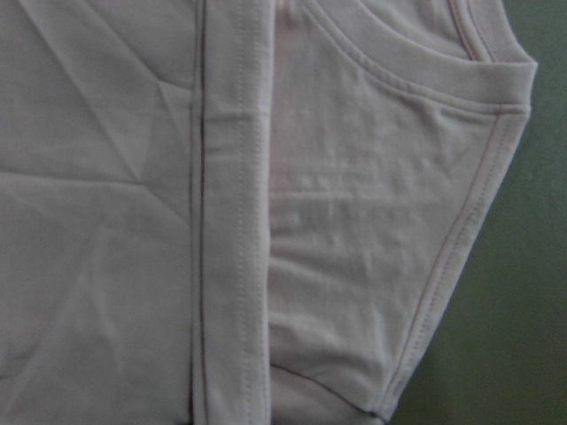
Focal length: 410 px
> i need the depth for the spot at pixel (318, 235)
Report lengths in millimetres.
The camera is 153mm from the spot at pixel (318, 235).
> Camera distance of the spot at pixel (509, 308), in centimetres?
The spot at pixel (509, 308) sits about 16.2cm away.
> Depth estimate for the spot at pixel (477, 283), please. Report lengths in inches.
I'd say 6.3in.
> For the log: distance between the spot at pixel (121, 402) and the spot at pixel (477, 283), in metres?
approx 0.138m
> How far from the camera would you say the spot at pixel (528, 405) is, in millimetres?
The spot at pixel (528, 405) sits about 158mm away.
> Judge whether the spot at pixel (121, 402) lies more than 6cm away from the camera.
Yep.
